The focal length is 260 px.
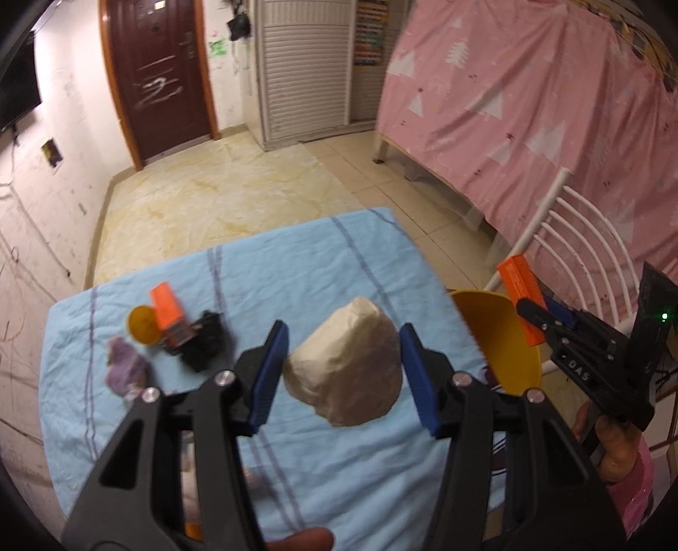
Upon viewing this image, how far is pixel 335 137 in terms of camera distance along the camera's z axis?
2.116 metres

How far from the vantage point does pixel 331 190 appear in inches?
64.06

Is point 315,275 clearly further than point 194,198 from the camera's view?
No

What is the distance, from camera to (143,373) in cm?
18.3

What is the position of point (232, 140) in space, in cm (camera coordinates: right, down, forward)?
(-102.9, -118.1, 207.1)

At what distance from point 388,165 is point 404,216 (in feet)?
1.903

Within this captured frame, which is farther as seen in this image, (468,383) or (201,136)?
(201,136)

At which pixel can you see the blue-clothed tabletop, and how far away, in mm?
[297, 263], 297 mm

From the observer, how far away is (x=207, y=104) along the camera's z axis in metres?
1.788

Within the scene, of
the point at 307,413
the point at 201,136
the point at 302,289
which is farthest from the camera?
the point at 201,136

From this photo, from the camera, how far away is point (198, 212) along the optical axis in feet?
4.789

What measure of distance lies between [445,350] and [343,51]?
7.191 feet

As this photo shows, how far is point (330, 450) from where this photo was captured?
0.179 metres

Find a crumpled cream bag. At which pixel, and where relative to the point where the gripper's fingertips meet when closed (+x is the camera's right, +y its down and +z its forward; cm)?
[345, 365], offset (0.1, 0.1, -4.0)

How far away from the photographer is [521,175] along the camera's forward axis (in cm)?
97.1

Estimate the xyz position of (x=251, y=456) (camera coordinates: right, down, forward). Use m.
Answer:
(-0.078, 0.161, 0.170)

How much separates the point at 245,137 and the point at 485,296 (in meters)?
2.415

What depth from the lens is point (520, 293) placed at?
20.9 cm

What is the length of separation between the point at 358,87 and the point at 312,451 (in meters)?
2.442
